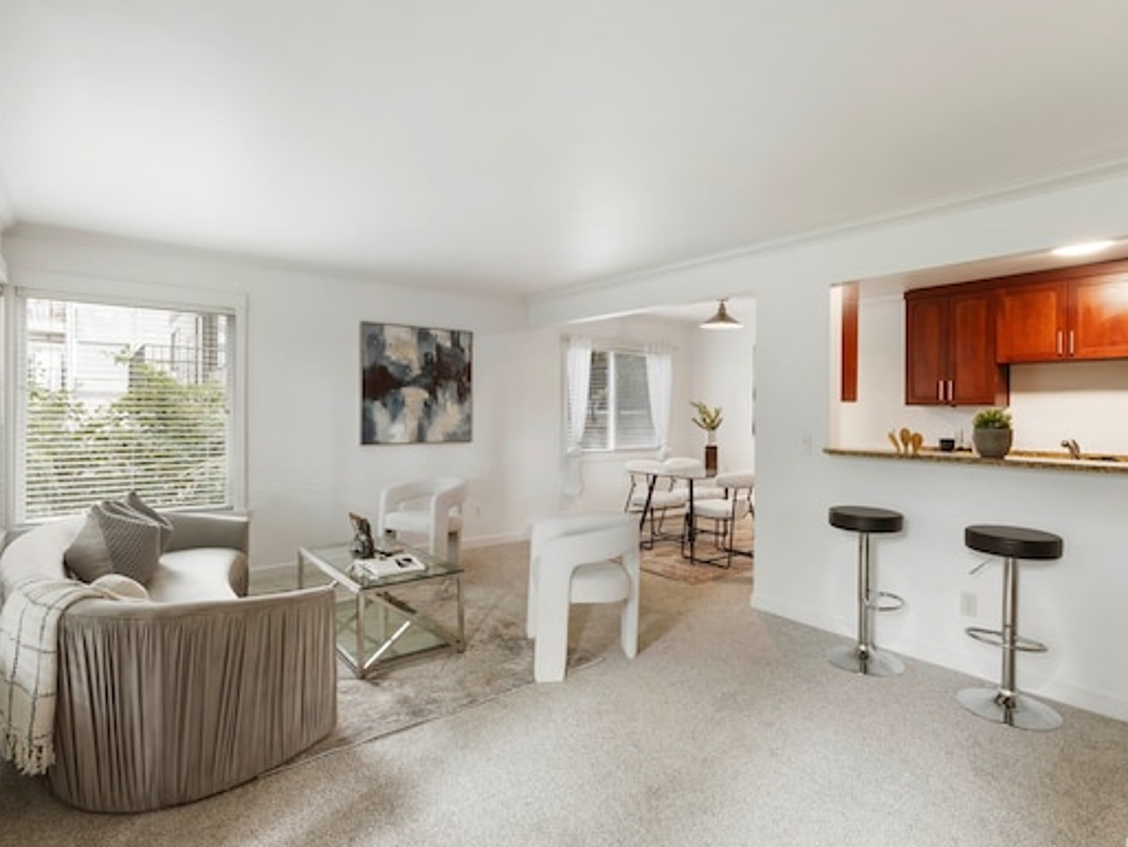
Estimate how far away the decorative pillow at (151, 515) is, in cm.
360.2
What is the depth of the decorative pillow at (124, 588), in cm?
238.7
